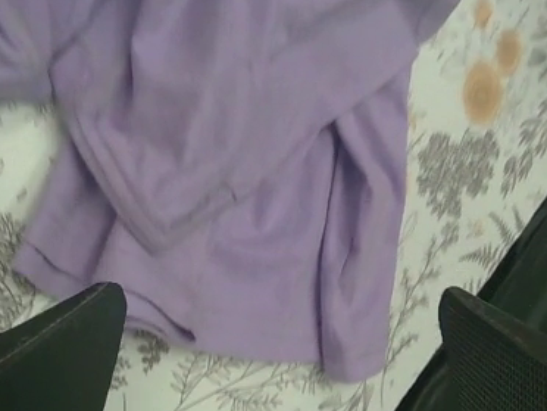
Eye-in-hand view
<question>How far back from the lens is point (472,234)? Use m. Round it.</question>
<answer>0.40</answer>
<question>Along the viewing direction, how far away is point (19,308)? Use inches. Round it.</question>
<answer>9</answer>
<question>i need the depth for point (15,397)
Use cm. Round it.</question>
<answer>9</answer>
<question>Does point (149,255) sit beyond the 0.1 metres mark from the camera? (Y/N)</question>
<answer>Y.</answer>
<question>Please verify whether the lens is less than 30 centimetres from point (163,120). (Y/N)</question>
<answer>Y.</answer>
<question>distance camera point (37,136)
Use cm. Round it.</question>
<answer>24</answer>
